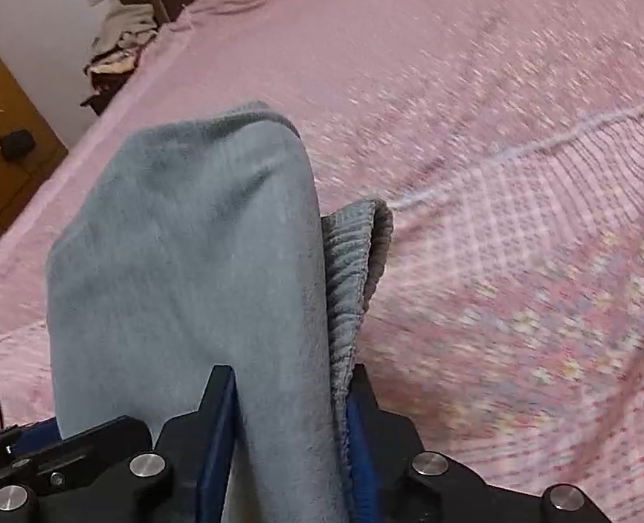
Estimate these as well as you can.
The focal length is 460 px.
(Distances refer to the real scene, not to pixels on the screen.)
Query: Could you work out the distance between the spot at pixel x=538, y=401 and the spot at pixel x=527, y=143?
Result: 16 centimeters.
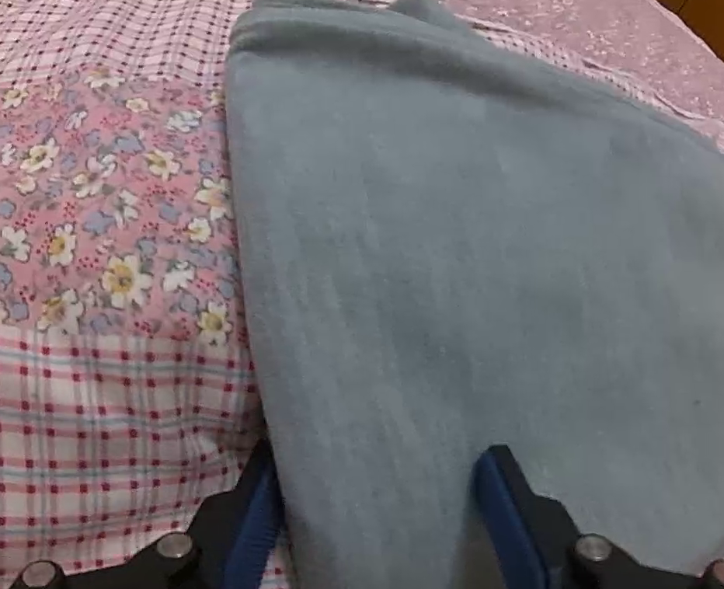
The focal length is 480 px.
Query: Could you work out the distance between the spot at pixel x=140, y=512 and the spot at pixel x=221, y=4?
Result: 17 centimeters.
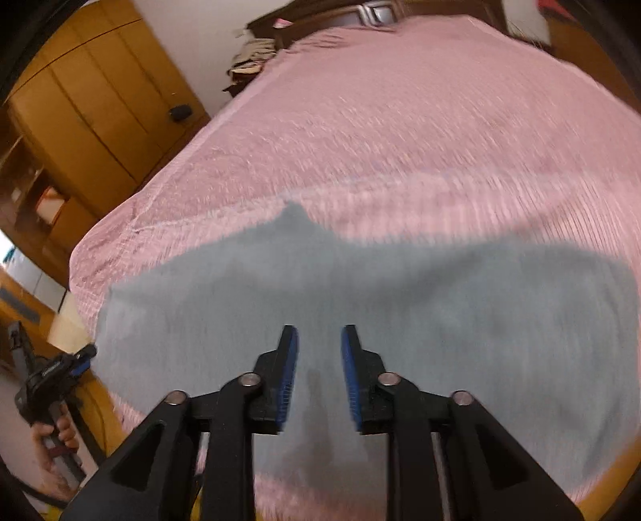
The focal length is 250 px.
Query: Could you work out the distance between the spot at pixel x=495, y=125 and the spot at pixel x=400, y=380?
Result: 27 centimeters.
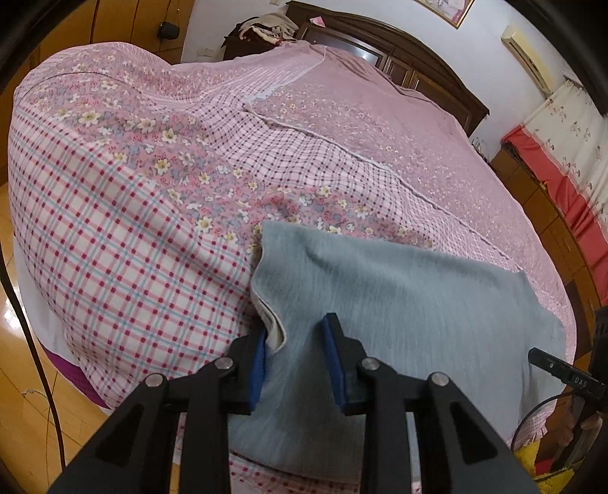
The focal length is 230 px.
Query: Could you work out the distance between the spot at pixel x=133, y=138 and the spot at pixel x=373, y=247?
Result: 14 centimeters.
